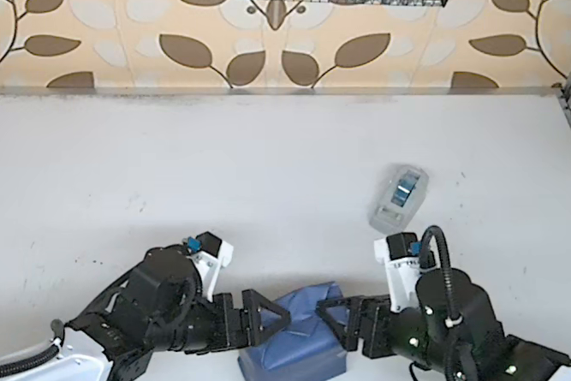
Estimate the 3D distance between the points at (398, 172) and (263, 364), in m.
0.443
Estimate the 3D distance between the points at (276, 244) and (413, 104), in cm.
41.6
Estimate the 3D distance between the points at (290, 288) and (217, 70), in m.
0.546
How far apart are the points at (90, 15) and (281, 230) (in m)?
0.511
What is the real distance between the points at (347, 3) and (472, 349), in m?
0.683
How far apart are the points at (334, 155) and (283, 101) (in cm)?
16.5
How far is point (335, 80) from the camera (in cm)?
123.5
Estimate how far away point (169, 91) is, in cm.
123.2
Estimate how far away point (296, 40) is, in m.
1.172
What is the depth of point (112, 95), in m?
1.225
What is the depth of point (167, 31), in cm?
116.5
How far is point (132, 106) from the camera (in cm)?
121.6
